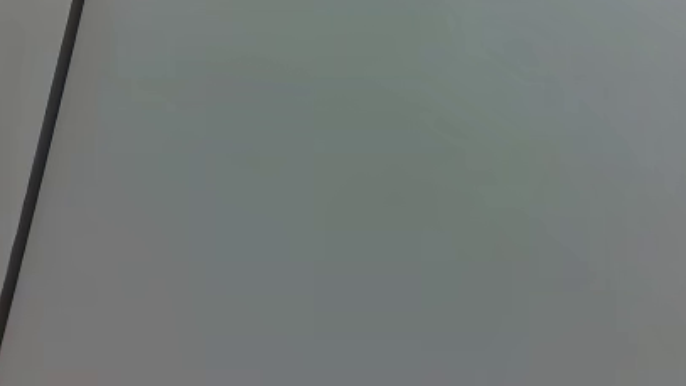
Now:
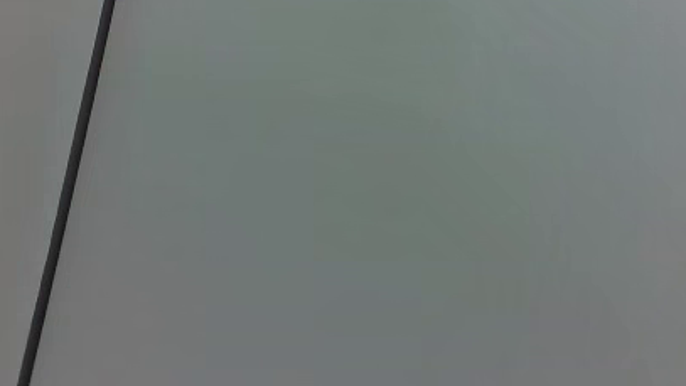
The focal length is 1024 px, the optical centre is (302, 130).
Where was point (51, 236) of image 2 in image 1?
[19, 223]
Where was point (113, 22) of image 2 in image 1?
[85, 11]
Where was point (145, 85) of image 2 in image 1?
[116, 74]
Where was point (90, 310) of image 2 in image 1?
[56, 297]
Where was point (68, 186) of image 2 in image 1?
[37, 173]
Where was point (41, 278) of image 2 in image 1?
[8, 264]
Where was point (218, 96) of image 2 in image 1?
[188, 86]
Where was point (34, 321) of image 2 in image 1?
[0, 306]
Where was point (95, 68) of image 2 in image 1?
[66, 56]
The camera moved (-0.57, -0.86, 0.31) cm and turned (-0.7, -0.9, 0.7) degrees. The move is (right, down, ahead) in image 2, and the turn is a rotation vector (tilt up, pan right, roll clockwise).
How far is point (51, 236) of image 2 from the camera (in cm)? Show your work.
Match in image 1: (19, 223)
Lens distortion: small
Corrected for the turn = (19, 223) rotated by (0.7, 0.9, -0.7) degrees = (38, 213)
Shift in y = 213 − 236 = -23 px
Pixels from centre = 213 − 130 = 83 px
Depth = (focal length × move down − pixels from centre × move ahead) ÷ shift = (1024 × (-0.86) − 83 × 0.31) ÷ (-23) = (-880.64 − 25.73) ÷ (-23) = -906.37 ÷ (-23) = 39.4 cm
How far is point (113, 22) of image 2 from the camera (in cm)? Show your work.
Match in image 1: (85, 11)
Lens distortion: small
Corrected for the turn = (85, 11) rotated by (0.7, 0.9, -0.7) degrees = (100, 1)
Shift in y = 1 − 22 = -21 px
Pixels from centre = 1 − 130 = -129 px
Depth = (focal length × move down − pixels from centre × move ahead) ÷ shift = (1024 × (-0.86) − (-129) × 0.31) ÷ (-21) = (-880.64 − (-39.99)) ÷ (-21) = -840.65 ÷ (-21) = 40.0 cm
